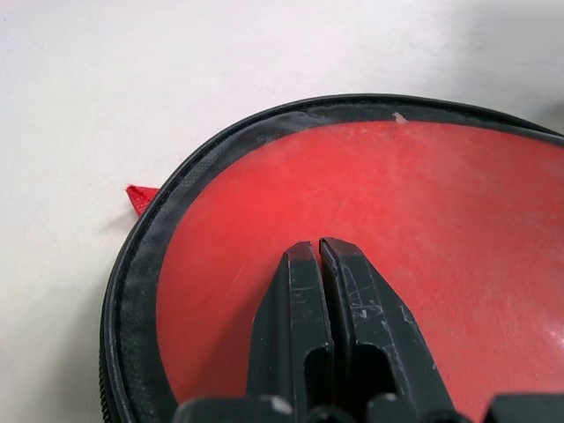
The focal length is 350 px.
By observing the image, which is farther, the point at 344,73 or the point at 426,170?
the point at 344,73

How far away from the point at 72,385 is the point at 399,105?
168 millimetres

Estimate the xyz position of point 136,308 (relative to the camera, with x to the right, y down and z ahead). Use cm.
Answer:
(-4.2, 2.7, 9.8)

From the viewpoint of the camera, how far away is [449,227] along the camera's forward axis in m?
0.116

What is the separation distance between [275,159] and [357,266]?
0.250 ft

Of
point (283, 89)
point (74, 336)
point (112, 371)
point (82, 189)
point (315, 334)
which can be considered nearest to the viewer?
point (315, 334)

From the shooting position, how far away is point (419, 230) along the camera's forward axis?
11.7 centimetres

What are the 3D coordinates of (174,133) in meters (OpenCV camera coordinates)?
(-0.059, -0.044, 0.189)

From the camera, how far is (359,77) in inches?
8.72

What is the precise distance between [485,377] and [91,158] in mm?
189

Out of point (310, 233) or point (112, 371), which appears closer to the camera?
point (112, 371)

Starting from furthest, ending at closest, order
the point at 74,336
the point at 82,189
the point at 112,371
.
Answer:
the point at 82,189, the point at 74,336, the point at 112,371

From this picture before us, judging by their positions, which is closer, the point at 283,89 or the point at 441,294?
the point at 441,294

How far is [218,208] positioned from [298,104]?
66mm

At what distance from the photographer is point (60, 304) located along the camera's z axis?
0.409 ft

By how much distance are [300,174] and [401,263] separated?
0.170 ft

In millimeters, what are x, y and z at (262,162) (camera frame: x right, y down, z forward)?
(-8, -20, 138)

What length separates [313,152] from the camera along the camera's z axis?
0.143m

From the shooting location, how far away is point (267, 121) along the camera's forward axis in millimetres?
149

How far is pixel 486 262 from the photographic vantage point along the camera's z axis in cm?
11.0

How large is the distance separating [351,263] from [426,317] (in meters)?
0.045

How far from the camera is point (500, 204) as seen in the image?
123 millimetres

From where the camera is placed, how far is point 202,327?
9.9cm
